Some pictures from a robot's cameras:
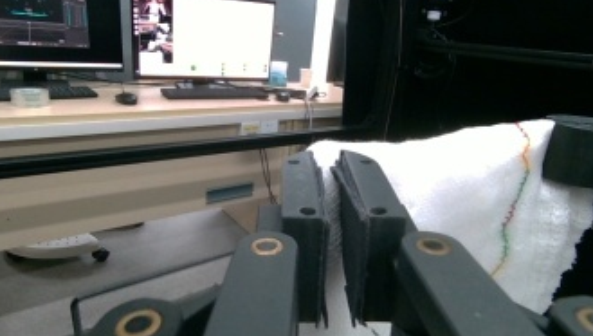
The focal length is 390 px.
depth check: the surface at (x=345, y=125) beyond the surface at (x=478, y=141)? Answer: yep
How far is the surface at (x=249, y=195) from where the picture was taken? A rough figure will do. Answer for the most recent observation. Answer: 5 ft
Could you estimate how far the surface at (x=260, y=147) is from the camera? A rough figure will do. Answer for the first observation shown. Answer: 4 ft
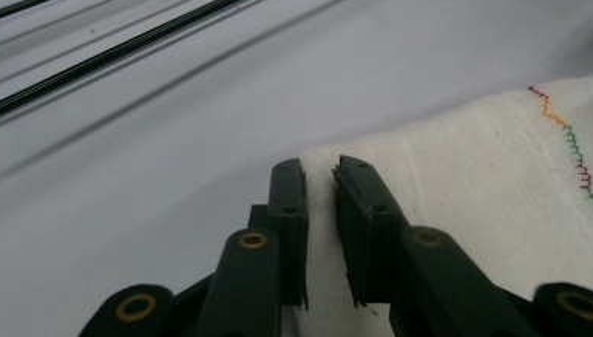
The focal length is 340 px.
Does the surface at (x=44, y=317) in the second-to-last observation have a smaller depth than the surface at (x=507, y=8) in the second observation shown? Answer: nope
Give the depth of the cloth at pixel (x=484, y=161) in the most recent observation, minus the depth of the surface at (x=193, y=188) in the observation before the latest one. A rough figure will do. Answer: -5 ft
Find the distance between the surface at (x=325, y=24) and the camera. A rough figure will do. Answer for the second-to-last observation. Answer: 15 ft
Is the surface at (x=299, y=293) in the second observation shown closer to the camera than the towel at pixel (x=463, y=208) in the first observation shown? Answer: yep
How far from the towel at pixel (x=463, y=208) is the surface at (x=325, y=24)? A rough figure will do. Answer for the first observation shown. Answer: 16 ft
